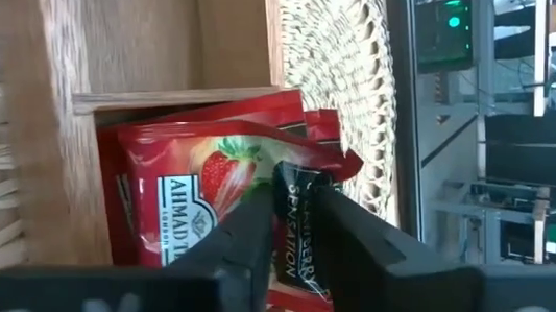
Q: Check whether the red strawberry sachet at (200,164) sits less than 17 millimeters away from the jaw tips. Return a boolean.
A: False
